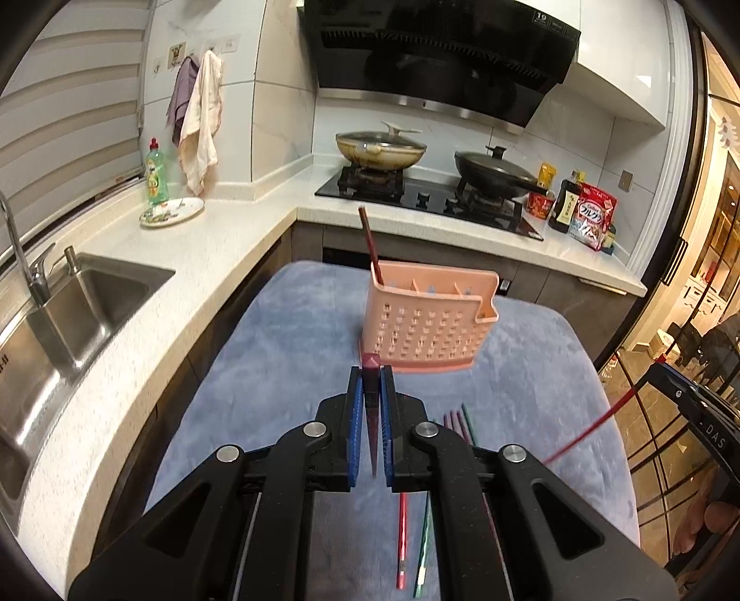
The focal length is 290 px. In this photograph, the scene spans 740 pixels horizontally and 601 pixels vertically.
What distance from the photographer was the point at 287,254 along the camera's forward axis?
792 millimetres

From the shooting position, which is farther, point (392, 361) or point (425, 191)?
point (425, 191)

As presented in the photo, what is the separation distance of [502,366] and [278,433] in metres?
0.370

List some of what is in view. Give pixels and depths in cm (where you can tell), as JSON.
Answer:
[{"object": "steel sink", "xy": [93, 296]}, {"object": "dark red chopstick", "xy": [371, 430]}, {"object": "blue mat", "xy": [287, 370], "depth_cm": 38.4}, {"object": "pink perforated basket", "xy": [428, 324], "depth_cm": 35.7}]

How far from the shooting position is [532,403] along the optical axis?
385mm

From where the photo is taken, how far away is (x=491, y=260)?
30.80 inches

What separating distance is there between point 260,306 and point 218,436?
25.3 centimetres

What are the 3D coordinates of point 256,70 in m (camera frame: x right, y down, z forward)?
(-0.299, -0.601, 0.520)

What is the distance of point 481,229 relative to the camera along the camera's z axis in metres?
0.784

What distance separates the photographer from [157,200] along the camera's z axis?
689 mm

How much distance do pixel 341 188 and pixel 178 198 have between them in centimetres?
54.9

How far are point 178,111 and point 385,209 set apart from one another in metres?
0.693

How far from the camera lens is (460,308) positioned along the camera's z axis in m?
0.345

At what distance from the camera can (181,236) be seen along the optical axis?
0.544m

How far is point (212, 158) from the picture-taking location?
62.1 centimetres

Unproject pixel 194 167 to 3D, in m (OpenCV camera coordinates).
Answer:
(-0.518, -0.388, 0.650)

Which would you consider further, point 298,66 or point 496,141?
point 496,141

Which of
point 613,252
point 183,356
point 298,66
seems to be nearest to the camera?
point 183,356
